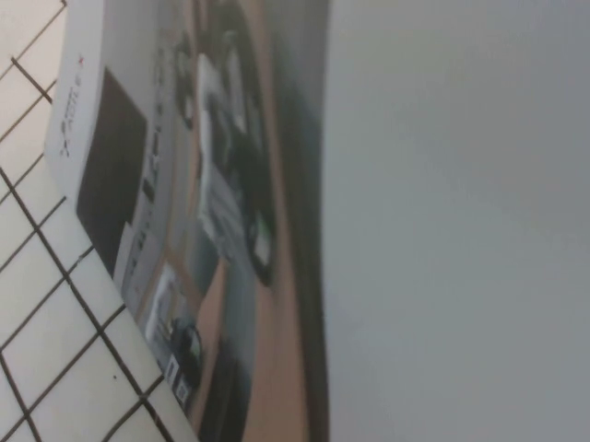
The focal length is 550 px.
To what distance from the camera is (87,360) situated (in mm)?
271

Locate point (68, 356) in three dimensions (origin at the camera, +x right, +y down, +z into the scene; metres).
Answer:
(-0.109, 0.063, 0.276)

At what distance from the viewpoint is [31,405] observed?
0.272 metres

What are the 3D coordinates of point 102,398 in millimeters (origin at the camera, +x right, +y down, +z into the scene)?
(-87, 78, 257)

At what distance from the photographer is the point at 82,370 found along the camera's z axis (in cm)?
27.0

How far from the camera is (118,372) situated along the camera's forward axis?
26.0 cm

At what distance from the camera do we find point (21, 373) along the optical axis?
28.4 centimetres

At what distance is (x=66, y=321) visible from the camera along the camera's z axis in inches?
11.17

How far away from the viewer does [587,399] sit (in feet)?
0.277

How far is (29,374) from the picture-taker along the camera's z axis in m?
0.282

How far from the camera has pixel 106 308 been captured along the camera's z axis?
278 mm
